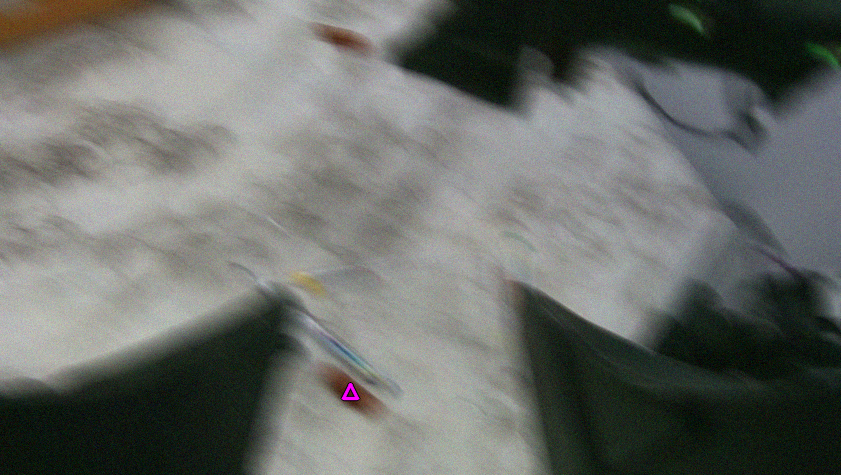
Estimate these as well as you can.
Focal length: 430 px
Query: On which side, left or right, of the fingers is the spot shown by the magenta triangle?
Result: left
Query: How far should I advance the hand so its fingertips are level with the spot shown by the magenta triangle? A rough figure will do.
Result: 30 mm
